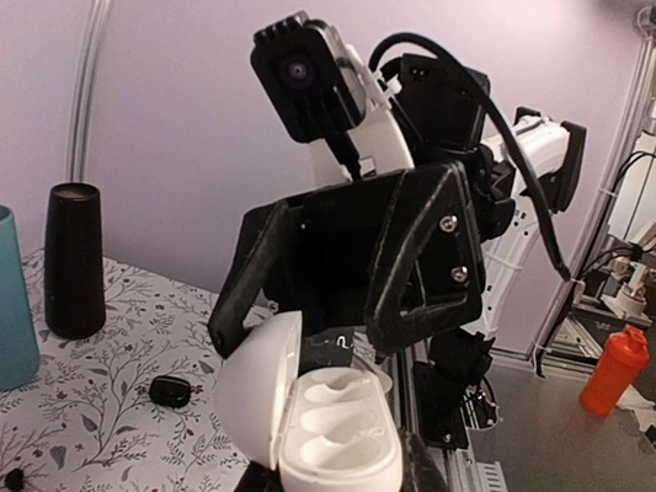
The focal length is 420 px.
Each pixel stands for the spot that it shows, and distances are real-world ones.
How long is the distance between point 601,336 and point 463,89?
1094 millimetres

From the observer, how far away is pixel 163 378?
0.492 meters

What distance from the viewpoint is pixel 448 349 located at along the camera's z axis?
546 millimetres

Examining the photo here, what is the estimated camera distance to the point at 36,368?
43.2 centimetres

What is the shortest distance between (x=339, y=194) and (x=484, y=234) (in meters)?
0.158

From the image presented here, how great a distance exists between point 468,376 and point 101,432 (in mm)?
474

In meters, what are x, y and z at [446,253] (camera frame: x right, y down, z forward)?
(0.046, 0.003, 0.158)

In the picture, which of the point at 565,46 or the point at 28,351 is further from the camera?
the point at 565,46

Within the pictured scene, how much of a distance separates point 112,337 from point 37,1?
568 mm

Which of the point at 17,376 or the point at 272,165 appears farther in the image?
the point at 272,165

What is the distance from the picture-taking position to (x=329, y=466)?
6.8 centimetres

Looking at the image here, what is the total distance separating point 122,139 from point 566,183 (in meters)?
0.769

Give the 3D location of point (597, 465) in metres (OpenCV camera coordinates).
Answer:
(0.424, 0.352, 0.508)

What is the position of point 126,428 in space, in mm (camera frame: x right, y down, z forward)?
(-236, 213, 421)

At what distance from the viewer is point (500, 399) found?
648 millimetres

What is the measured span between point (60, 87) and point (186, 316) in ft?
1.637

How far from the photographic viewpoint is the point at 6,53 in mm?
485

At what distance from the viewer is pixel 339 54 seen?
0.153 m

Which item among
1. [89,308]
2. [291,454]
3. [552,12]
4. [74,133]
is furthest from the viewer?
[74,133]

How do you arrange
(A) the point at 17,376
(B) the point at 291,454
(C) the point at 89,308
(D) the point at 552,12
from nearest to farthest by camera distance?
(B) the point at 291,454, (A) the point at 17,376, (C) the point at 89,308, (D) the point at 552,12

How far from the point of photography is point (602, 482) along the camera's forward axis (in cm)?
47.1

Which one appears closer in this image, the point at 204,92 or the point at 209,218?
the point at 204,92

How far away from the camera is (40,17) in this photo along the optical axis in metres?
0.525
